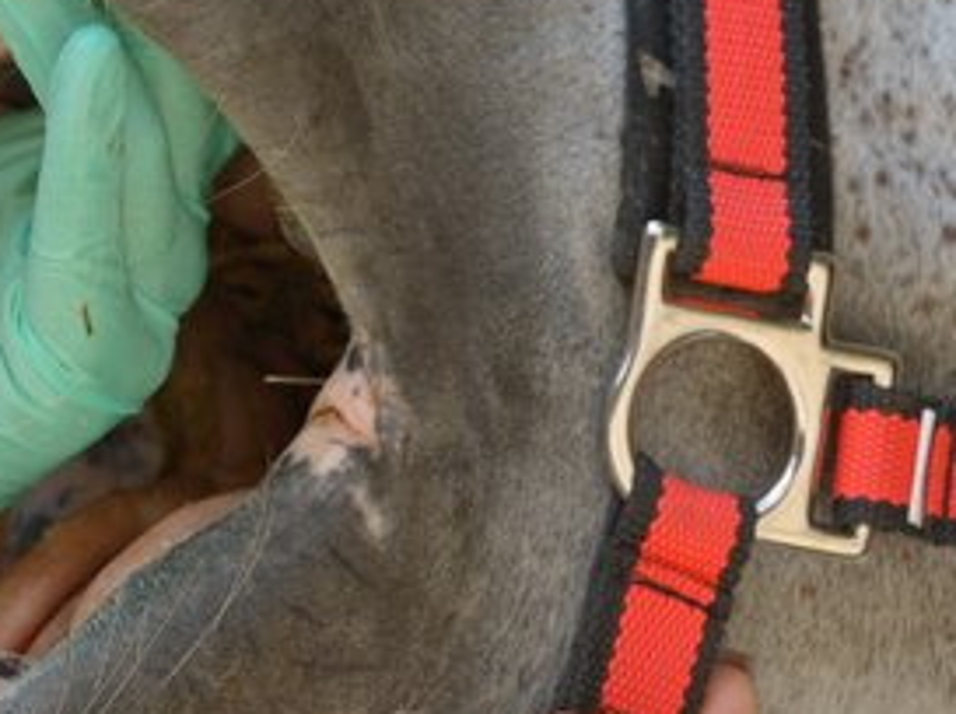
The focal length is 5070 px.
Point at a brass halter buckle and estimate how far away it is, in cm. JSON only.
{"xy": [779, 351], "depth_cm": 84.8}
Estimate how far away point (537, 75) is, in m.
0.865
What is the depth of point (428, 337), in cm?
85.1
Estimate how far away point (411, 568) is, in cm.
85.2
